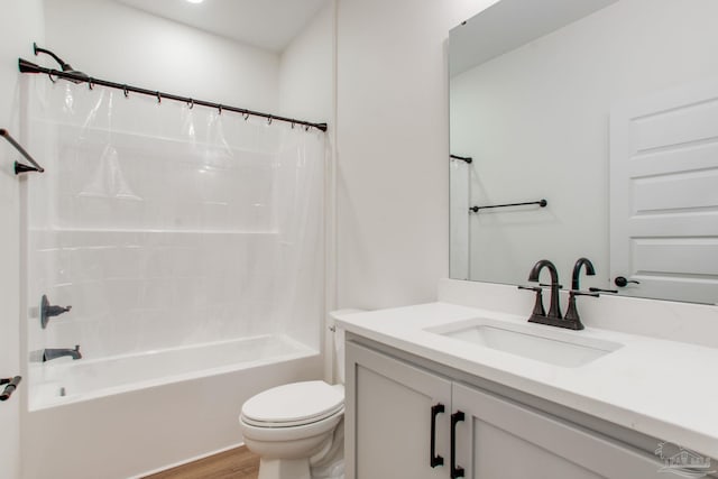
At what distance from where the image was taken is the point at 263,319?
242 cm

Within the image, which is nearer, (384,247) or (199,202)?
(384,247)

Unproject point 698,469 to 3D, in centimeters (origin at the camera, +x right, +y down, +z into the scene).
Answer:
(46, 31, 49)

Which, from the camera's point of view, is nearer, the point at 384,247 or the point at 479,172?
the point at 479,172

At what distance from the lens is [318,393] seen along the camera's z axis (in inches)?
65.9

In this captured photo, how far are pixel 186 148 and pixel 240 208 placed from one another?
0.49 meters

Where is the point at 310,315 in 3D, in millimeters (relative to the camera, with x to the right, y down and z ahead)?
(-332, 519, 2414)

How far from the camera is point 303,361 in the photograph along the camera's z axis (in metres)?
2.26

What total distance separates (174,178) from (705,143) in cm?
249

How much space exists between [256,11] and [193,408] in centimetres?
259

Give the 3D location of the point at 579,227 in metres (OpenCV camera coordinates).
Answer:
(0.70, -0.04, 1.13)

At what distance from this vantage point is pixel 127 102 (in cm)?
200

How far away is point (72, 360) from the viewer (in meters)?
1.97

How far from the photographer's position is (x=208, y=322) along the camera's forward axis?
2330mm

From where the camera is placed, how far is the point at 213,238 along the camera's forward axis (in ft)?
7.71

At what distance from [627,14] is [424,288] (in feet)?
3.85

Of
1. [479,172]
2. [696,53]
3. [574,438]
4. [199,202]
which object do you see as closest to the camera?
[574,438]

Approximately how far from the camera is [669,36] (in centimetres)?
95

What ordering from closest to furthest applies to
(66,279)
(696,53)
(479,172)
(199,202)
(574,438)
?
1. (574,438)
2. (696,53)
3. (479,172)
4. (66,279)
5. (199,202)

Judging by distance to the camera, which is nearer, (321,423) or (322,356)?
(321,423)

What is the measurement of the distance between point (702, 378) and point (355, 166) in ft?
5.84

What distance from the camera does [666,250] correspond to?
94 cm

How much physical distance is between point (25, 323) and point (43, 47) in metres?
1.68
